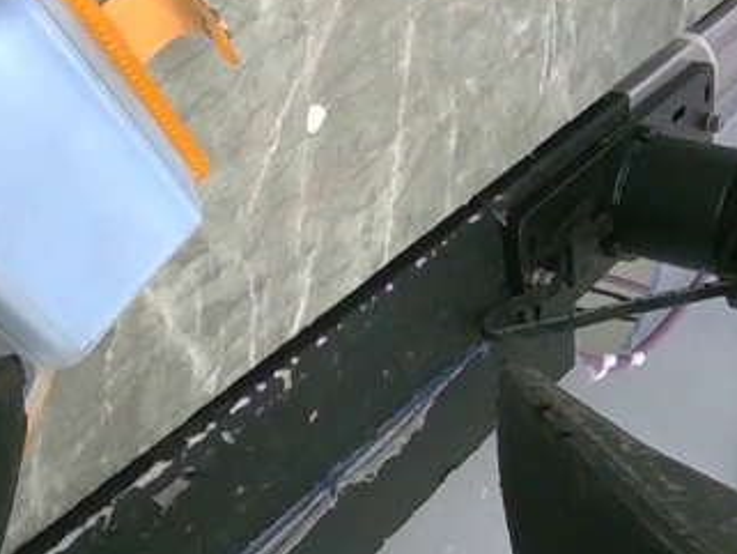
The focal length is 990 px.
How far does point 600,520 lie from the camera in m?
0.099

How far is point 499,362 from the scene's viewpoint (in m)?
0.475

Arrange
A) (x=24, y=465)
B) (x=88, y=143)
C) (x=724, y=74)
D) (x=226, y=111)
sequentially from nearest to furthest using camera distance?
(x=88, y=143)
(x=24, y=465)
(x=226, y=111)
(x=724, y=74)

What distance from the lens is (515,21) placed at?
0.420m

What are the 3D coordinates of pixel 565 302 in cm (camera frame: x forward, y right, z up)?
(49.7, 9.6, -1.2)

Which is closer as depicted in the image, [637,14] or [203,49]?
[203,49]

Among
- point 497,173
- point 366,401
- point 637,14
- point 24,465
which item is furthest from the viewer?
point 637,14

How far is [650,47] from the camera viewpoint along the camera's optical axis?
52.4cm

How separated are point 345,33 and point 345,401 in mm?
143

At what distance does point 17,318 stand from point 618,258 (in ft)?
1.140

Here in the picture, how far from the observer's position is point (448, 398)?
44.4cm

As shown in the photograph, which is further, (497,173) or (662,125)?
(662,125)

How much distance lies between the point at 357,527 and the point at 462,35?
0.671ft

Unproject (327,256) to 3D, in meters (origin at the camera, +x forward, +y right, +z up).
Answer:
(0.365, -0.016, 0.008)

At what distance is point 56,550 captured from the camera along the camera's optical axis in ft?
0.987

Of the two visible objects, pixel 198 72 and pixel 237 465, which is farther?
pixel 237 465

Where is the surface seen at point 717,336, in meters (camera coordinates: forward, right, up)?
(0.706, 0.241, -0.041)

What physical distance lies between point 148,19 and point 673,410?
0.506 meters

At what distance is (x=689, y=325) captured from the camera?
2.157 ft

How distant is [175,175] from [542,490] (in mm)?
179

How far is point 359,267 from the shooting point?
0.381m

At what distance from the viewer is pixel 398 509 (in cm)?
43.6

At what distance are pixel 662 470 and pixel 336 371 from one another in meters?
0.286
